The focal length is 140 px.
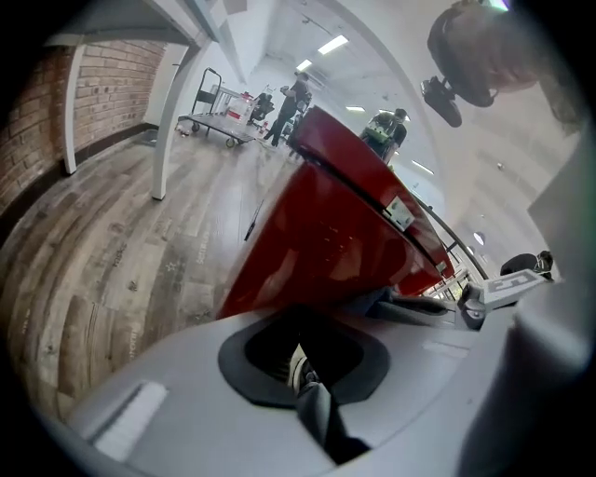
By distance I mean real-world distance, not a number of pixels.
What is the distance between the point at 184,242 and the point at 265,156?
2014 mm

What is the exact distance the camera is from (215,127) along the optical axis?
1.326 meters

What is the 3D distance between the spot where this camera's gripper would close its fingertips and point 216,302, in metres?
0.475

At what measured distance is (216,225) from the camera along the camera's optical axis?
2.152 ft

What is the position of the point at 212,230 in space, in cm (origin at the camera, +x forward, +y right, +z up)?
(62.5, -41.2, 3.1)

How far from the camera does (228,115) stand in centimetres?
129.7

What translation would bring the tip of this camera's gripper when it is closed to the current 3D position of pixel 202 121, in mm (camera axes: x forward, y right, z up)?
(1148, -1193, 1498)

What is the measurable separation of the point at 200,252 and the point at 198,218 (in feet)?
0.689

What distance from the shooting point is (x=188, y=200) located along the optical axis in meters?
0.647

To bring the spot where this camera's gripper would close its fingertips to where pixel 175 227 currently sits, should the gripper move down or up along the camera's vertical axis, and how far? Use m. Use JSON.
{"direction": "up", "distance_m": 0.095}

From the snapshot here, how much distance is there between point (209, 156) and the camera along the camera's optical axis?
1112 millimetres

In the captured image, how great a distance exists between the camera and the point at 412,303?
0.150m

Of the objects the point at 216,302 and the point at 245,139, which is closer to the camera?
the point at 216,302

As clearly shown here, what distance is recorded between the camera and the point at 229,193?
35.17 inches

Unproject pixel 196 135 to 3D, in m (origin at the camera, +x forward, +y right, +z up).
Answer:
(1.282, -1.248, 1.251)

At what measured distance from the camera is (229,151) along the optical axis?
1431mm

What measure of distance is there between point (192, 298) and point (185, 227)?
0.332m

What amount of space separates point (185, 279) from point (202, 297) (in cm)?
9.1

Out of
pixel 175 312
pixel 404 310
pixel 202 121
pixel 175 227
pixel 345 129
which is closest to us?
pixel 345 129

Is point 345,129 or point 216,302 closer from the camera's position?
point 345,129

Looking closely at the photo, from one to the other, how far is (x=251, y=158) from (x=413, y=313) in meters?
2.005

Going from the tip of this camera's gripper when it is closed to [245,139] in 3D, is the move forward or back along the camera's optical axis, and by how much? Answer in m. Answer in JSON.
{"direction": "forward", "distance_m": 1.454}

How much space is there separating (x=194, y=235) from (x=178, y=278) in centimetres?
21.6

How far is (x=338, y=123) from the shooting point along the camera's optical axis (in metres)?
0.063

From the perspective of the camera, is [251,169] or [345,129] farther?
[251,169]

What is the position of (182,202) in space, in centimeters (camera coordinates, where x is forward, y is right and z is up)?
(61.6, -60.8, 18.3)

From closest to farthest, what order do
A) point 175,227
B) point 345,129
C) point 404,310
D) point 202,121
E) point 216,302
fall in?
point 345,129, point 404,310, point 216,302, point 175,227, point 202,121
